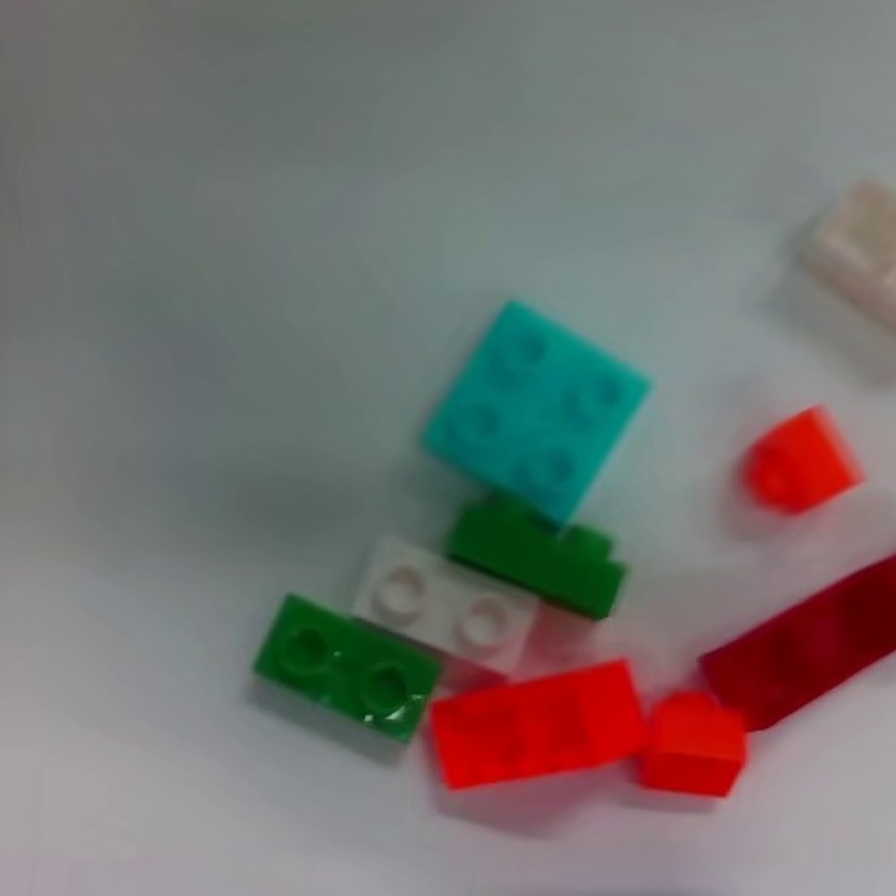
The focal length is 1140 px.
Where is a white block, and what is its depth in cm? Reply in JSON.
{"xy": [447, 607], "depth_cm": 19.8}
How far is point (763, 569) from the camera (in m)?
0.21
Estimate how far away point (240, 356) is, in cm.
21.4
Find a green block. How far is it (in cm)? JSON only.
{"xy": [320, 654], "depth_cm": 19.8}
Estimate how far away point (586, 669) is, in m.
0.19
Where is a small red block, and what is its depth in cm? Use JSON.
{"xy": [697, 738], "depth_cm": 19.2}
